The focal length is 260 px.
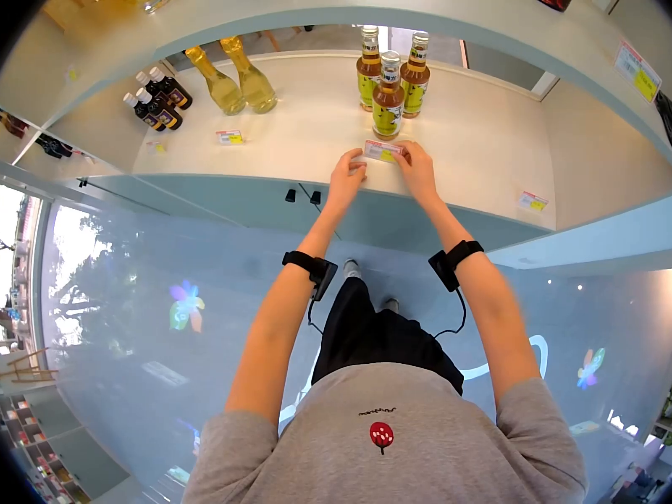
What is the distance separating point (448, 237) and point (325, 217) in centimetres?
20.0

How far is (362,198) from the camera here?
101.8 centimetres

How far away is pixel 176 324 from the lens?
203.18 inches

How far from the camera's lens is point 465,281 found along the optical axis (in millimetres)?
354

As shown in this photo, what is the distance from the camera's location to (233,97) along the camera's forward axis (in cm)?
52.0

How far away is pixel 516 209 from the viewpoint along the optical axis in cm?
44.7

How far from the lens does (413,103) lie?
0.45m

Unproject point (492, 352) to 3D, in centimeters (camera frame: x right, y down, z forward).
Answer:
(19.9, 13.0, 26.9)

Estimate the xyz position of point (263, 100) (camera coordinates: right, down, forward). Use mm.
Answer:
(-170, -345, 500)

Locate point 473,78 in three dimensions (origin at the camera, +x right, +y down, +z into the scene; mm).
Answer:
(334, -434, 465)

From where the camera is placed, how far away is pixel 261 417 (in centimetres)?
21.1

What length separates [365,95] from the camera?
17.29 inches

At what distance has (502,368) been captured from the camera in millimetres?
240
